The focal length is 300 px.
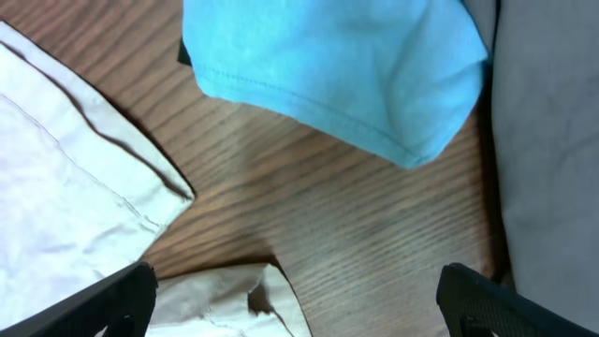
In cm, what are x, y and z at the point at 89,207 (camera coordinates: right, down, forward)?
(-13.7, 2.7, 20.0)

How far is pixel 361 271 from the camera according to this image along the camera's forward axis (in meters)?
0.199

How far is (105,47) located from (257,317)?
0.193 metres

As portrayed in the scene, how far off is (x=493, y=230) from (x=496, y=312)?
0.448 ft

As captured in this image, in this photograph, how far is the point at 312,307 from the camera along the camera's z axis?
210 mm

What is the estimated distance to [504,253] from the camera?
0.616 ft

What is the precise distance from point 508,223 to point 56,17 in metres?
0.275

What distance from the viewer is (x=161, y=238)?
0.203m

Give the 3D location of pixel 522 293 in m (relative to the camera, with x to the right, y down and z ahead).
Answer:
(0.131, 0.073, 0.174)

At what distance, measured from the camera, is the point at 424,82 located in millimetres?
144

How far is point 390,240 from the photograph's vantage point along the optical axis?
191 mm

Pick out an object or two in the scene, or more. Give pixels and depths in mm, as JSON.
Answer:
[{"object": "blue shirt", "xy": [328, 65], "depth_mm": 156}]

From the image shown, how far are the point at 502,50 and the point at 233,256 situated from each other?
0.188 meters

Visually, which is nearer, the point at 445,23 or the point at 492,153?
the point at 445,23

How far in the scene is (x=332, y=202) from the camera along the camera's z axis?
0.186m

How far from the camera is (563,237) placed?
0.517 ft

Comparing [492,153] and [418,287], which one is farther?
[418,287]

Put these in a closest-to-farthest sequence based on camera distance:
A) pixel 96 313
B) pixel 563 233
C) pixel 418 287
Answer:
pixel 96 313 → pixel 563 233 → pixel 418 287
